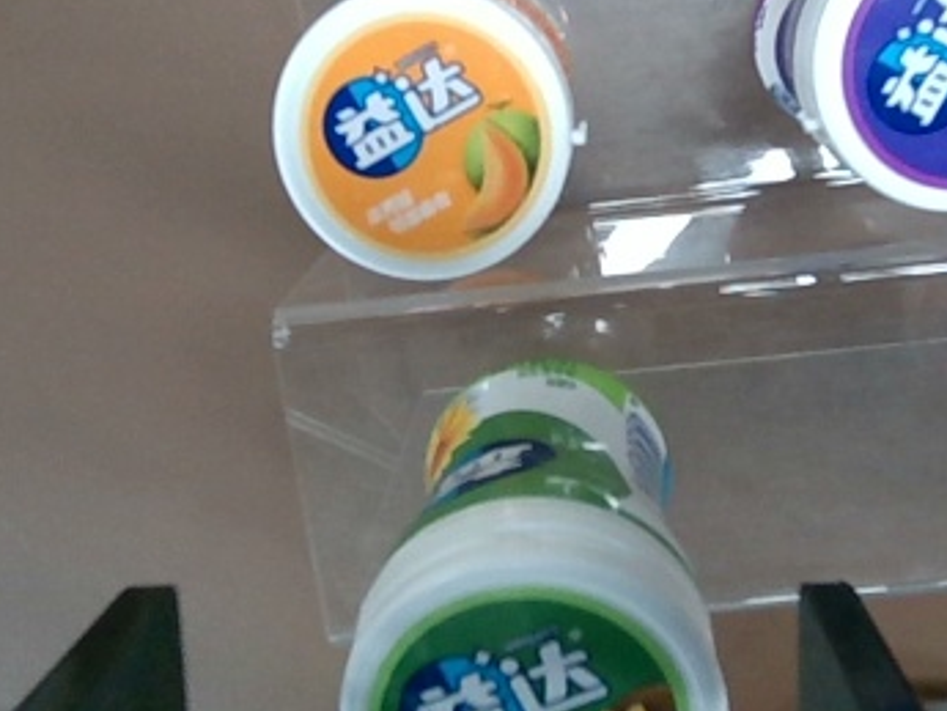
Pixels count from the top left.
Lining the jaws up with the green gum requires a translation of 0.5 centimeters to the right and 0.9 centimeters down.
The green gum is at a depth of 14.7 centimeters.
